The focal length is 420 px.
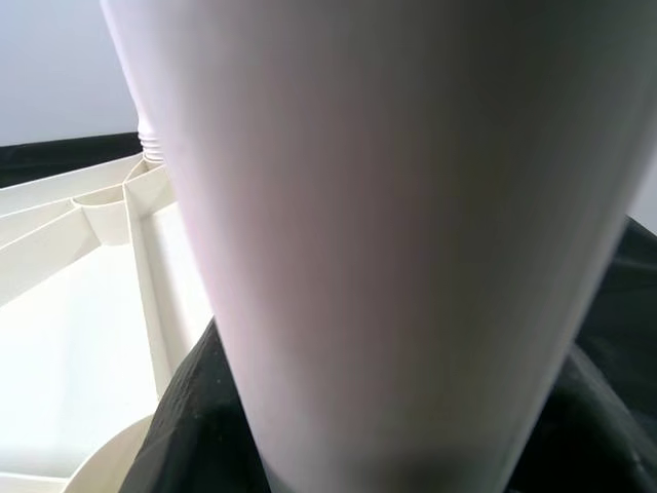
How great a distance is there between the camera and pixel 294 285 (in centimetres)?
5.3

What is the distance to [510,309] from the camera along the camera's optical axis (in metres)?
0.055

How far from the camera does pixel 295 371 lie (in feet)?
0.193

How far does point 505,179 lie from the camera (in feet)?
0.152

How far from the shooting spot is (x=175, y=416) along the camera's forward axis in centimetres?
5.9

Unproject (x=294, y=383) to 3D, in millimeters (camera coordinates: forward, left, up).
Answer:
(60, 5, -20)

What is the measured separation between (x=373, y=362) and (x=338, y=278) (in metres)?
0.014

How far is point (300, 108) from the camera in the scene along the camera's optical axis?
0.044 metres

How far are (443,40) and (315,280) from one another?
0.030 meters

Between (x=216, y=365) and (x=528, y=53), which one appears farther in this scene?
(x=216, y=365)

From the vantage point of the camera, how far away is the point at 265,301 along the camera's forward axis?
0.056m

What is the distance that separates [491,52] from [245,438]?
61mm

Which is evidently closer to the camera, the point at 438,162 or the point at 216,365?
the point at 438,162

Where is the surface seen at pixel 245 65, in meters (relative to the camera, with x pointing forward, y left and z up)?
(0.044, 0.009, 0.019)

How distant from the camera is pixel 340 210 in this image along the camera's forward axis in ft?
0.156

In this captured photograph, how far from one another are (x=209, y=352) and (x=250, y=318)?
13mm

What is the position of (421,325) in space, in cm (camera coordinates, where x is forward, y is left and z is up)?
(5.4, -1.2, -1.1)

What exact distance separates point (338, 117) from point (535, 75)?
0.80 inches

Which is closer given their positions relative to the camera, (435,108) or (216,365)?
(435,108)

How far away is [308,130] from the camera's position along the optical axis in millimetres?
45
